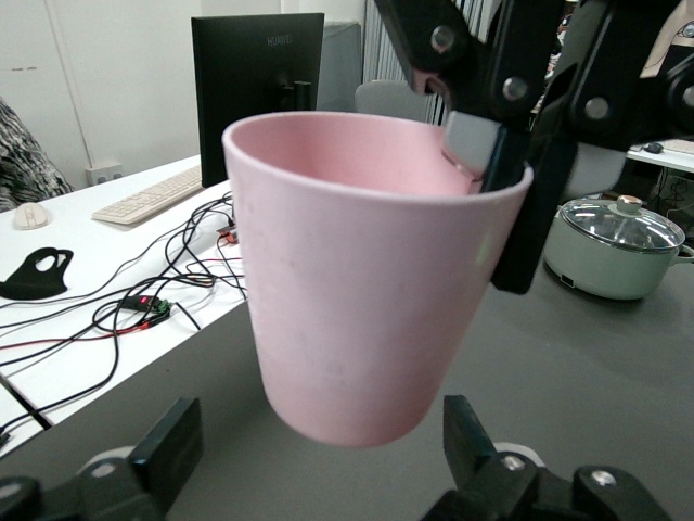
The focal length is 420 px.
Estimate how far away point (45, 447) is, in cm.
53.5
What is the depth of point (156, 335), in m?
0.718
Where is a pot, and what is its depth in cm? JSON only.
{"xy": [608, 249], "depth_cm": 82.9}
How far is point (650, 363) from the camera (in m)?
0.747
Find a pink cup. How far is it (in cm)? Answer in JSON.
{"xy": [372, 252], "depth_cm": 11.4}
